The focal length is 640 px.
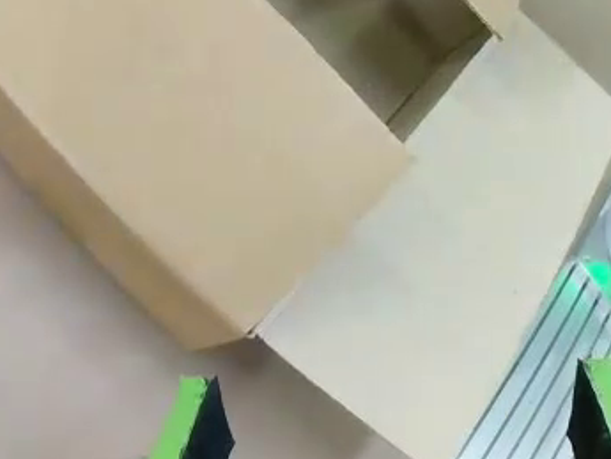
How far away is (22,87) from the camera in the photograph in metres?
0.286

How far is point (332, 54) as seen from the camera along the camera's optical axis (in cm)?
50.0

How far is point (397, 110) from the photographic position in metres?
0.516

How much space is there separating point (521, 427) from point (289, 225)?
505 mm

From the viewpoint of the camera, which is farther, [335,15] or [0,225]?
[335,15]

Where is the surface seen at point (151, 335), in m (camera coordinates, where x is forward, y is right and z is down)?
(0.392, -0.096, 0.067)

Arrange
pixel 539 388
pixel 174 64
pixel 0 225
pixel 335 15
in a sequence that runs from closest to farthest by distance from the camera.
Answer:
1. pixel 174 64
2. pixel 0 225
3. pixel 335 15
4. pixel 539 388

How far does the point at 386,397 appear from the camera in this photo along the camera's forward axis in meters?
0.333

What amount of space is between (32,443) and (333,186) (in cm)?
23.1

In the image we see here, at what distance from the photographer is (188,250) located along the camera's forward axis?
0.995 ft

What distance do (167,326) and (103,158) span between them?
133 mm

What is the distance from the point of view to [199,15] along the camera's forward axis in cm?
29.9

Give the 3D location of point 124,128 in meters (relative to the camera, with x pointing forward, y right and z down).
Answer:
(0.297, -0.087, -0.047)

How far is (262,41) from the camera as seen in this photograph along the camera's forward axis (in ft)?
0.997

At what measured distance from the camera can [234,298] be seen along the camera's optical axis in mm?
307

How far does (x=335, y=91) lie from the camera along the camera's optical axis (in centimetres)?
31.0

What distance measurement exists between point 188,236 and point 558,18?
1.797 feet

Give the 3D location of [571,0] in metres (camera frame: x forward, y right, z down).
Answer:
(0.683, 0.314, -0.270)

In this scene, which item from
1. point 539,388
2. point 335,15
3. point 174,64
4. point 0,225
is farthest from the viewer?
point 539,388

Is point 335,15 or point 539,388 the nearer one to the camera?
point 335,15

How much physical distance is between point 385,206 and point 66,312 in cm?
20.2

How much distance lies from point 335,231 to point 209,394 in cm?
17.7
